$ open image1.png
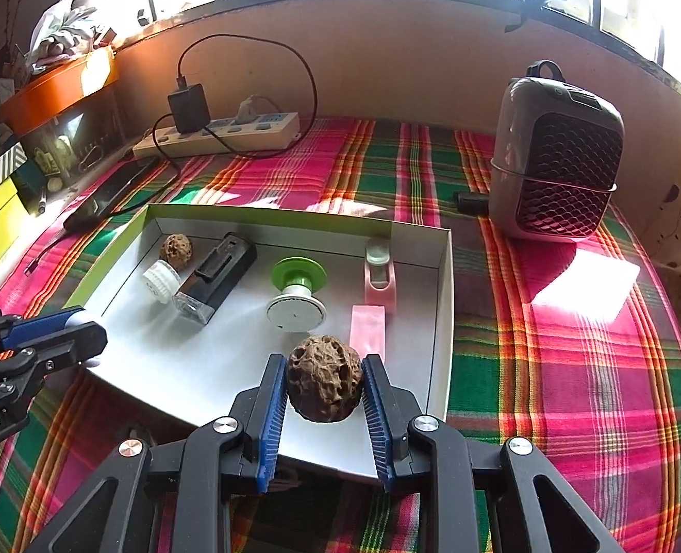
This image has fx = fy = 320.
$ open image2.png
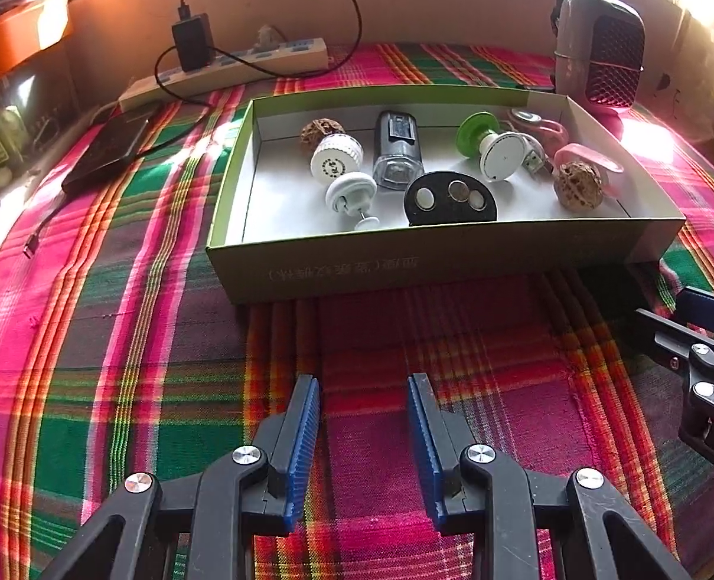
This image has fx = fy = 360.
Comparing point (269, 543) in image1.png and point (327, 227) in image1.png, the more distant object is point (327, 227) in image1.png.
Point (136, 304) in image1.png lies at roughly 201 millimetres from the camera.
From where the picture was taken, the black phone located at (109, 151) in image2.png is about 249 millimetres away.
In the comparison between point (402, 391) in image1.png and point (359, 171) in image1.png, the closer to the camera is point (402, 391) in image1.png.
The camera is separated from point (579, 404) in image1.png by 140 millimetres.
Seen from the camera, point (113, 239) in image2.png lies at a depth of 193 millimetres.
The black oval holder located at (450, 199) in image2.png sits 163 millimetres from the camera.
